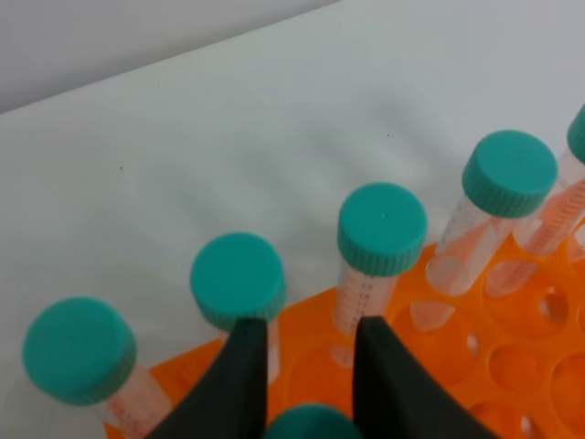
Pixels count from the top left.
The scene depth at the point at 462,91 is 319 mm.
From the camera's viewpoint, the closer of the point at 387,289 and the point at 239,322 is the point at 239,322.
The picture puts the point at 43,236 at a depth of 262 mm.
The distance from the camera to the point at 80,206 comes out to 272 mm.
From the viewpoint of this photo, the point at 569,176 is 163 mm away.
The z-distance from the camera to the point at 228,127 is 303 mm.
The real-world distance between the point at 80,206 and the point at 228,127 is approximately 86 mm.
